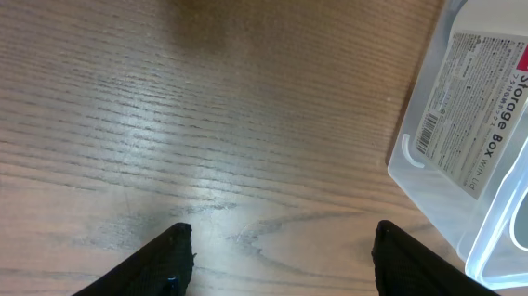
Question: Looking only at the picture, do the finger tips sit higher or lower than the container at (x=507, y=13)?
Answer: Lower.

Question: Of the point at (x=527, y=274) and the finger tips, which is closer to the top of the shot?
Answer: The finger tips.

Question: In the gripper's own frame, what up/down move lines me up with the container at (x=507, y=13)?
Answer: 60 millimeters up.

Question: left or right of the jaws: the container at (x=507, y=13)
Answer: Right.

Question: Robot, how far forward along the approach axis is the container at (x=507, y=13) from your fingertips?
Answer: 85 millimeters.

